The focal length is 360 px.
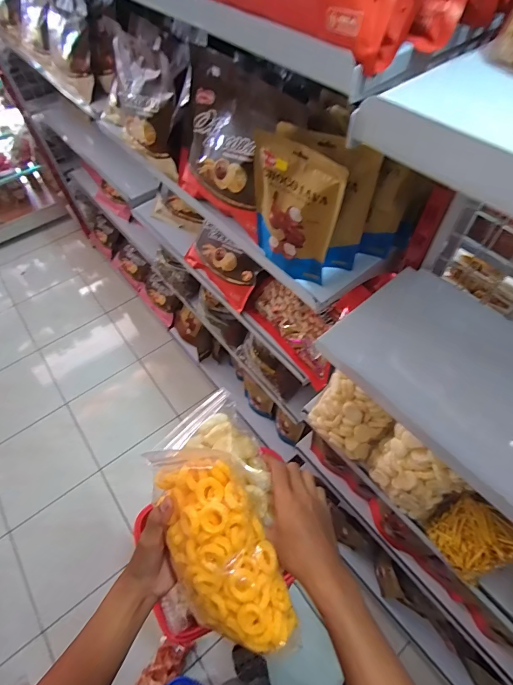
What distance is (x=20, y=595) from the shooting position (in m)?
1.454

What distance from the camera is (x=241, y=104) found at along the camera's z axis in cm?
65.6

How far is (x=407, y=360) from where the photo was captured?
3.337 ft

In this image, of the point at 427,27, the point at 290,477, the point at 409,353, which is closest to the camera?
the point at 427,27

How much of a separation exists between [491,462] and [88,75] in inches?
64.66

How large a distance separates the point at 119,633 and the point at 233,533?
19.7cm

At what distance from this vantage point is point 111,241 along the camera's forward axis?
2.315m

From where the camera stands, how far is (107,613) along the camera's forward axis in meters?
0.449

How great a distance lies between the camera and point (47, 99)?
1848 mm

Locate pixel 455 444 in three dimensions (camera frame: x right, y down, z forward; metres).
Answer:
(0.569, 0.291, 1.044)

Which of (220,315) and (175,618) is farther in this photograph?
(220,315)

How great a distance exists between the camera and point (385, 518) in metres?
0.938

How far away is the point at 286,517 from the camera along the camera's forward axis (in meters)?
0.468

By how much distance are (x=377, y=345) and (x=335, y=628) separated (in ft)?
2.356

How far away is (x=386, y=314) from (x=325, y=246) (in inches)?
17.29

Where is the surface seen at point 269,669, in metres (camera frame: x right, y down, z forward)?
(0.045, 1.106, 1.236)

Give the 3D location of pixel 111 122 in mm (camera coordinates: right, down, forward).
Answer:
(-427, -647, 1074)

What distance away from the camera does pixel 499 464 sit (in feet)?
3.267

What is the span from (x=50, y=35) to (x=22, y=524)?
1.830 m

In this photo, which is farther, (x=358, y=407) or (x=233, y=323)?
(x=233, y=323)

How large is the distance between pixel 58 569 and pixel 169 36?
1.965 meters

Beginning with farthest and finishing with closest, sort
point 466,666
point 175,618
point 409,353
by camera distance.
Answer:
point 466,666
point 409,353
point 175,618

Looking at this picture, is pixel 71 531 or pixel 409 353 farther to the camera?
pixel 71 531
